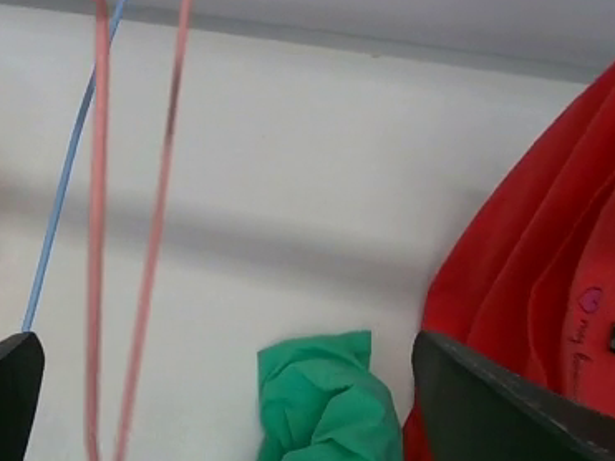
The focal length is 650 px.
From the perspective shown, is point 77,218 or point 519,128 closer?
point 77,218

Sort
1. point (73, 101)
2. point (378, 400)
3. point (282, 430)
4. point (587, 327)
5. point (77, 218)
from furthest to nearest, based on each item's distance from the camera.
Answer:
point (73, 101), point (77, 218), point (282, 430), point (378, 400), point (587, 327)

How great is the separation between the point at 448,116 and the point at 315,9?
0.565 ft

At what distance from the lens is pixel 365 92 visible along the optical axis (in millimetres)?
669

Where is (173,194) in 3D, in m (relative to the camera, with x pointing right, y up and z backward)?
(-0.129, 0.034, -0.613)

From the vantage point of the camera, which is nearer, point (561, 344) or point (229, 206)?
point (561, 344)

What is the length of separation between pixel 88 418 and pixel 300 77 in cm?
39.2

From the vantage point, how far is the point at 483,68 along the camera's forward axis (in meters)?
0.686

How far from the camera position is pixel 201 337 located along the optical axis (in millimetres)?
557

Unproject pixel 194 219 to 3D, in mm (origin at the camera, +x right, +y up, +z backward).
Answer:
(-107, 10, -603)

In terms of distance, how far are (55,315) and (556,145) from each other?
423mm

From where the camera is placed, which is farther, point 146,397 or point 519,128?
point 519,128

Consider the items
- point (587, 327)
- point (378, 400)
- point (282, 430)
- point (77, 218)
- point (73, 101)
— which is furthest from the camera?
point (73, 101)

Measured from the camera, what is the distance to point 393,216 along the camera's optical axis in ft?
2.011

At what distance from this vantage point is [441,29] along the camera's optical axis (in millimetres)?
675

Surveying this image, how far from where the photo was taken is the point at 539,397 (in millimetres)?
107

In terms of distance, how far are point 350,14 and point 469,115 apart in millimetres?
157

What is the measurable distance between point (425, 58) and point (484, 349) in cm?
34.3

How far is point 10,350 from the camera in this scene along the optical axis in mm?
125

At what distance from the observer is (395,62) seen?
686mm

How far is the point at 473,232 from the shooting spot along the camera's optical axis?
1.717 feet

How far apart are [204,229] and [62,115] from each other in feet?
0.654

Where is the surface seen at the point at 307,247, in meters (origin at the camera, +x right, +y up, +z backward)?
(-0.001, -0.016, -0.597)
